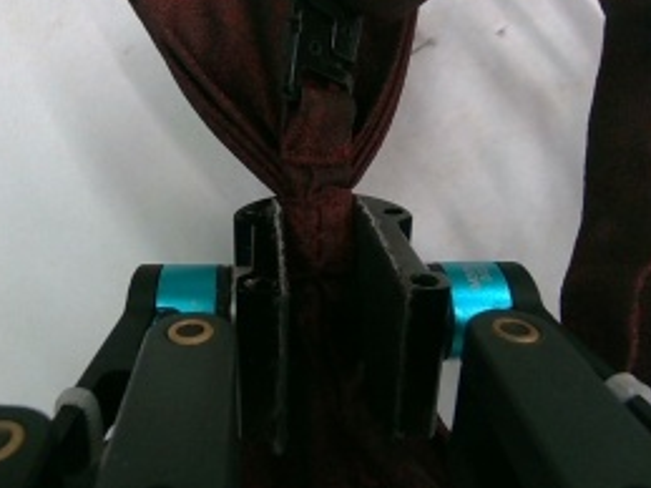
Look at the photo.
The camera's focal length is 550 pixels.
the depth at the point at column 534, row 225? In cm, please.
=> Roughly 12.9 centimetres.
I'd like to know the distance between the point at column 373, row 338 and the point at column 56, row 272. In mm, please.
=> approx 77 millimetres
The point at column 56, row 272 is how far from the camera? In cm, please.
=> Roughly 12.2 centimetres from the viewpoint.
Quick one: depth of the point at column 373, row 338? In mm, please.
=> Somewhere near 93 millimetres.
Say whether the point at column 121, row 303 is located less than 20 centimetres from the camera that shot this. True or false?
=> True
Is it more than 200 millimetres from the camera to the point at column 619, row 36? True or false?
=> False
